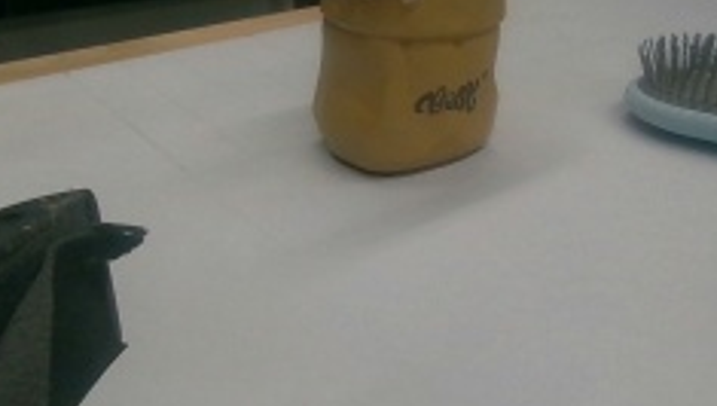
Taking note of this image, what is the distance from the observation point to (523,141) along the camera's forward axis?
0.418 m

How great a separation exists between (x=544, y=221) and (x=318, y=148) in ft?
0.482

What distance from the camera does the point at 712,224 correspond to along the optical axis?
1.099 ft

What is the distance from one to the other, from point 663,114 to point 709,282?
0.161 meters

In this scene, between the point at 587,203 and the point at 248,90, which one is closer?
the point at 587,203

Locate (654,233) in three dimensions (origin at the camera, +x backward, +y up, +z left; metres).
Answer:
(-0.329, -0.015, -0.152)

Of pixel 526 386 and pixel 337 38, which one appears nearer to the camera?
pixel 526 386

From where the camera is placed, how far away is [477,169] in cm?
38.9

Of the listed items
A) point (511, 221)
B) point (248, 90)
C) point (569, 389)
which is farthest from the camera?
point (248, 90)

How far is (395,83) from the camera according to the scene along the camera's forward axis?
361 millimetres

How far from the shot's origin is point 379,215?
1.139ft

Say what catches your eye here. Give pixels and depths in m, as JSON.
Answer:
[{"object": "pot", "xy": [413, 59], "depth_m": 0.355}]

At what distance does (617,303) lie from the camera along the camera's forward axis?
11.14 inches

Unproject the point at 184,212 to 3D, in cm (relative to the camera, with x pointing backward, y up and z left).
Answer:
(-35.2, -0.5, 8.9)

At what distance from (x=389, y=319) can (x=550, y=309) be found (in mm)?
71

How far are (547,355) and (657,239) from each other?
109mm

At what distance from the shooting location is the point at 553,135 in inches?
16.77

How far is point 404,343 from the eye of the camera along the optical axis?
26.6 cm
